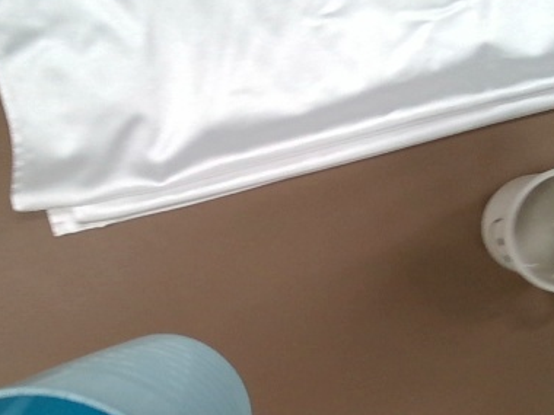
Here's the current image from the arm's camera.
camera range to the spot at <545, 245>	50 cm
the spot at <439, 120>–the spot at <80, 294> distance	37 cm
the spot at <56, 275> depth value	54 cm
